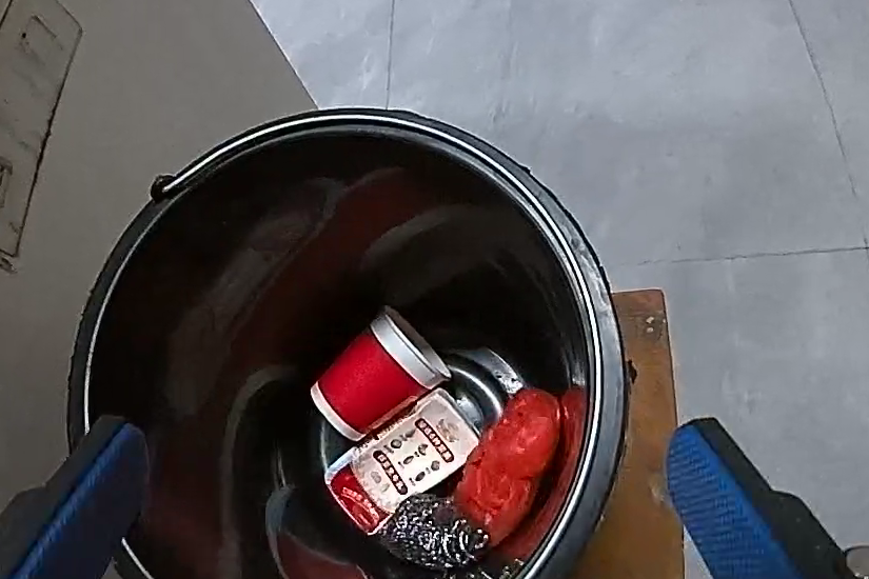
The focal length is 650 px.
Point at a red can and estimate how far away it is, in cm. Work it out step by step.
Pixel: (368, 378)
Edges: (344, 347), (403, 409)
Size in the image = √((403 - 344)² + (409 - 347)²) = 86 px
Real size ≈ 5.9 cm
Depth = focal length · real size / size in the image = 650 · 5.9 / 86 = 44.6 cm
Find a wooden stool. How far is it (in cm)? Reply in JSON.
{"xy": [642, 462], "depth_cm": 42.2}
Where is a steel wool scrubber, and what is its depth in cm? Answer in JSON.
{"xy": [436, 531], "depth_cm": 38.8}
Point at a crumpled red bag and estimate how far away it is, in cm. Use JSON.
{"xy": [510, 462], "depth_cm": 37.5}
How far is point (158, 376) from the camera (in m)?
0.325
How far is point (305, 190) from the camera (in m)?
0.327
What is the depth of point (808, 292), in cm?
82.6
